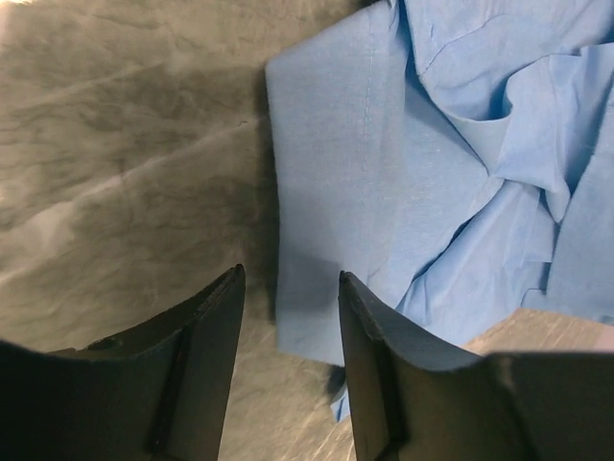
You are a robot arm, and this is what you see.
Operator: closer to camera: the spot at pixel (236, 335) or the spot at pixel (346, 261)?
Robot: spot at pixel (236, 335)
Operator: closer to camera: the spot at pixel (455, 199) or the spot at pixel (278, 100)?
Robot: spot at pixel (278, 100)
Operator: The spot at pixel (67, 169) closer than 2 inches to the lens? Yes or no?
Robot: no
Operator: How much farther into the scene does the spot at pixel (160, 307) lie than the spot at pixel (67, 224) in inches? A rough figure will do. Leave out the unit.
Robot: 1
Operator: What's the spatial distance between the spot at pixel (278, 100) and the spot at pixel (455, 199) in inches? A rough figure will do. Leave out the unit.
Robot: 5
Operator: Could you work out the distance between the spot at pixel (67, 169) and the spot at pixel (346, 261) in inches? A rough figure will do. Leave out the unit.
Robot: 4
